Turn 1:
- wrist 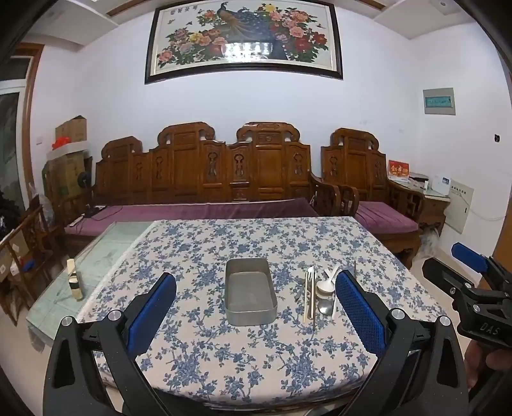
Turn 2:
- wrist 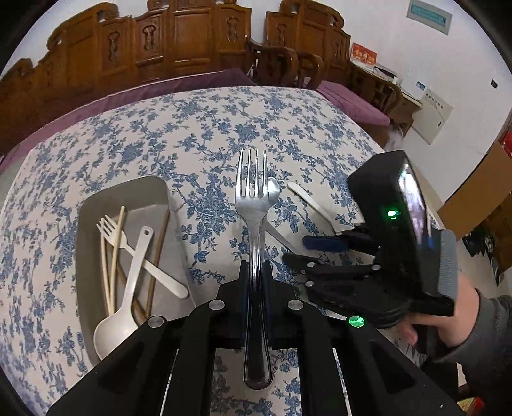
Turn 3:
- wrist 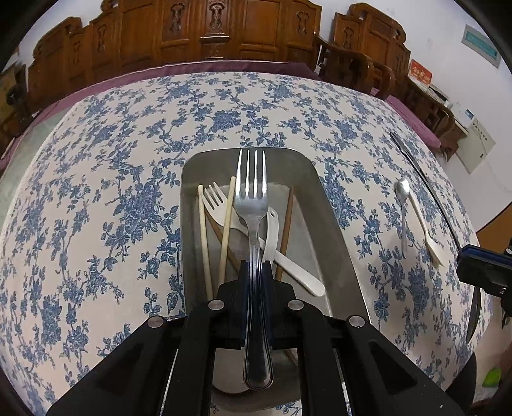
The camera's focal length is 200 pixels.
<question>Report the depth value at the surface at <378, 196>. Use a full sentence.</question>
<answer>The range from the camera to the surface at <378, 196> is 24.8 centimetres.</answer>
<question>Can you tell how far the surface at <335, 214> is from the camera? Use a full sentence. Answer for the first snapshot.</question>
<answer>The picture puts the surface at <335, 214> at a depth of 107.8 centimetres.</answer>
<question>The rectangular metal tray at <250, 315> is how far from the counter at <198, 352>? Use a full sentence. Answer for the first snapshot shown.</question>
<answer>A string stretched from the counter at <198, 352> to the rectangular metal tray at <250, 315> would measure 14.4 centimetres.</answer>
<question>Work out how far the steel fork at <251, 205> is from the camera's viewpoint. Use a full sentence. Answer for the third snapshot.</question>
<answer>Relative to the camera, the steel fork at <251, 205> sits at a depth of 14.6 centimetres.</answer>
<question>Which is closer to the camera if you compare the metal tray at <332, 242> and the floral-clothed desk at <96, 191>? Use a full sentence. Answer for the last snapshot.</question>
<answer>Checking the metal tray at <332, 242> against the floral-clothed desk at <96, 191>, the one with less depth is the metal tray.</answer>
